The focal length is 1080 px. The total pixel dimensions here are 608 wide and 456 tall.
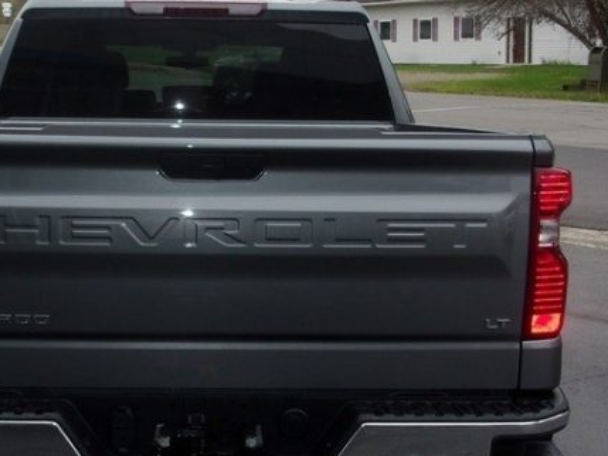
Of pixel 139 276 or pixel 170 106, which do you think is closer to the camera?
pixel 139 276

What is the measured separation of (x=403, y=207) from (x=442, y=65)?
161ft

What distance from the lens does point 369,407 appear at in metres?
3.12

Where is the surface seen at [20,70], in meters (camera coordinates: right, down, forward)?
(-1.25, -0.70, 4.69)

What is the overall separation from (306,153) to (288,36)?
1937mm

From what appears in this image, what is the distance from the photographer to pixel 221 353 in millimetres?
3045

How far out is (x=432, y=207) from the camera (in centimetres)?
305

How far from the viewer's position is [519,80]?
127 ft

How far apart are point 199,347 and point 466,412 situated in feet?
2.58

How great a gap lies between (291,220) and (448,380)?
0.65 meters

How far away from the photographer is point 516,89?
1378 inches

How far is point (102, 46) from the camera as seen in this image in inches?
187

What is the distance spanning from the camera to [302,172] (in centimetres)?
305

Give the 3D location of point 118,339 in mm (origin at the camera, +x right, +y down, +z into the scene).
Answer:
(-525, 314, 3026)

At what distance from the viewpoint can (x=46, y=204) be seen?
294cm

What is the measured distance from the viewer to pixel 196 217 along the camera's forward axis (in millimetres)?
2986

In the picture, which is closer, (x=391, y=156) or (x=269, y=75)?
(x=391, y=156)

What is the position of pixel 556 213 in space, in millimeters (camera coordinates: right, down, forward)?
(709, -42, 3120)

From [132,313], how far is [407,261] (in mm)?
783

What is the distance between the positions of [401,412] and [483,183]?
2.26ft
